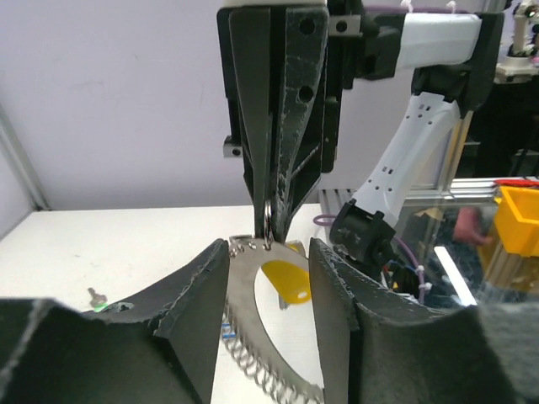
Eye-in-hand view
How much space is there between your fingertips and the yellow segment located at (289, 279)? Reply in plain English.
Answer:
The yellow segment located at (289, 279) sits 4 centimetres from the gripper's fingertips.
